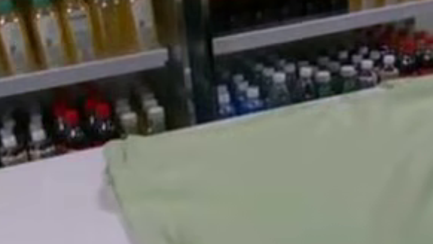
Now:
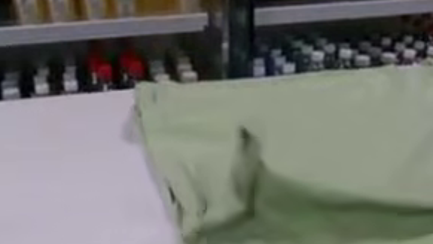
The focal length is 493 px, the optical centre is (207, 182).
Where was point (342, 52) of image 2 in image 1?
[303, 71]
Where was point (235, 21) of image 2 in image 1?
[195, 52]
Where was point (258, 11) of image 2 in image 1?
[216, 40]
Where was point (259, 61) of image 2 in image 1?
[223, 88]
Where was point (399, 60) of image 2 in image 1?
[358, 72]
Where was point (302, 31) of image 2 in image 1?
[262, 54]
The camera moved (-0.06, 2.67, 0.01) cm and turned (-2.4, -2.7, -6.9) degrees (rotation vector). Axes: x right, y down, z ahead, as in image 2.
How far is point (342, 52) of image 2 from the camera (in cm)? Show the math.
Same point in image 1: (303, 71)
Lens distortion: small
Without the rotation = (303, 71) rotated by (2.4, 2.7, 6.9) degrees = (343, 62)
Shift in y = 62 − 52 = 10 px
Pixels from centre = 62 − 182 = -120 px
Depth = (focal length × move down − pixels from centre × move ahead) / shift = (493 × 2.67 − (-120) × 0.01) / 10 = (1316.31 − (-1.2)) / 10 = 1317.51 / 10 = 131.8 cm
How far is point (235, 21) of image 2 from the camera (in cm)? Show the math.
Same point in image 1: (195, 52)
Lens distortion: small
Without the rotation = (195, 52) rotated by (2.4, 2.7, 6.9) degrees = (235, 30)
Shift in y = 30 − 21 = 9 px, too small to triangulate
Depth ≈ 110.5 cm
